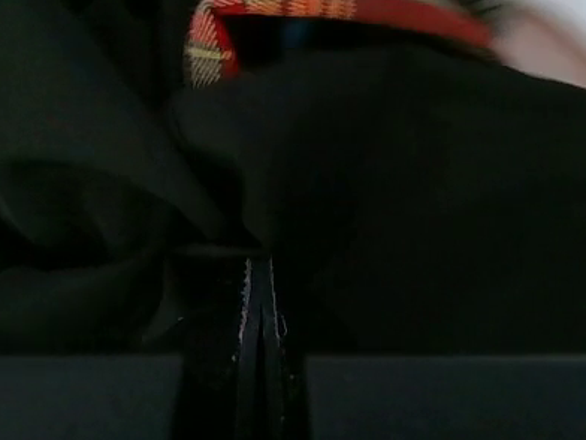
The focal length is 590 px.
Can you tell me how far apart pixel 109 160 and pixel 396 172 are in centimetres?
7.0

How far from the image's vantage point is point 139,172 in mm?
122

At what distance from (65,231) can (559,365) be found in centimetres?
12.6

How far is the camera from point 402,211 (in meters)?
0.149

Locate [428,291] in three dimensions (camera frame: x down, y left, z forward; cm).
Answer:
(1.7, -3.4, 14.9)

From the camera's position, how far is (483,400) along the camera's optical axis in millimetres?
33

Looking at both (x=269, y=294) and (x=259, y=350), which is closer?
(x=259, y=350)

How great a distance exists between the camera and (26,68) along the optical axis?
0.415 feet

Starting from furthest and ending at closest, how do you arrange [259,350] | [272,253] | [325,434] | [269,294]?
[272,253] → [269,294] → [259,350] → [325,434]

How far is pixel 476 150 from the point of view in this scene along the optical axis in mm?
153

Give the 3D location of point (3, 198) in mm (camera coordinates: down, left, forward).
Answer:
(-5, 66, 131)

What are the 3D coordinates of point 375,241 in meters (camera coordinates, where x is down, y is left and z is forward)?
(0.005, -0.020, 0.148)

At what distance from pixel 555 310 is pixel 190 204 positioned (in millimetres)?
95

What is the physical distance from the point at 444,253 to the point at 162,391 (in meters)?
0.125

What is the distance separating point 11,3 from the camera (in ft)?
0.423

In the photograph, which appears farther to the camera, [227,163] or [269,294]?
[227,163]

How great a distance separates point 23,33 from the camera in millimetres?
128

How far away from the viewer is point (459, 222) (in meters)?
0.152

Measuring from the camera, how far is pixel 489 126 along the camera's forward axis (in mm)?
153

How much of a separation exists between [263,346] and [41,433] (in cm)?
5.2

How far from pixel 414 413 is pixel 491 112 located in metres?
0.134

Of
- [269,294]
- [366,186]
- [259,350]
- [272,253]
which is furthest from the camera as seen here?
[366,186]
